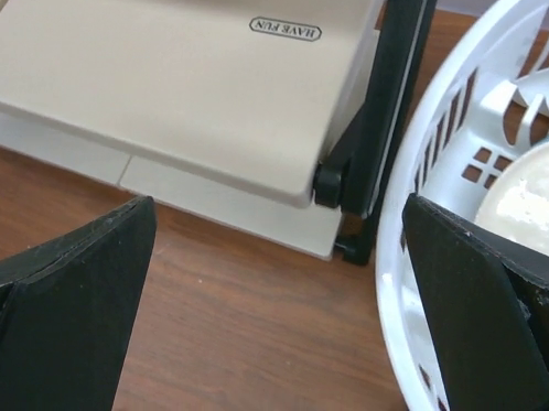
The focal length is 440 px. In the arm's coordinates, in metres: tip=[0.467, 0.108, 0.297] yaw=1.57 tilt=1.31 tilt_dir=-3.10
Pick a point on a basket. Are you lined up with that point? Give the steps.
Basket: at (514, 77)
Spot straight below the gripper: (332, 295)
Gap right in the picture: about 0.178 m
Gap up in the picture: about 0.178 m
Picture right, in the arm's axes = (cos(yaw), sin(yaw)) = (cos(1.57), sin(1.57)) = (0.001, 1.000)
Picture up, in the arm's axes = (-sin(yaw), cos(yaw)) = (-1.000, 0.001)
Move = gap right * picture right + gap up * picture up = 0.178 * (0.001, 1.000) + 0.178 * (-1.000, 0.001) = (-0.178, 0.178) m
Goal = tip + move = (0.467, 0.108) + (-0.178, 0.178) = (0.289, 0.286) m
Length of the move = sqrt((-0.178)^2 + 0.178^2) = 0.252 m
Lined up (within 0.02 m)? 0.252 >= 0.02, so no
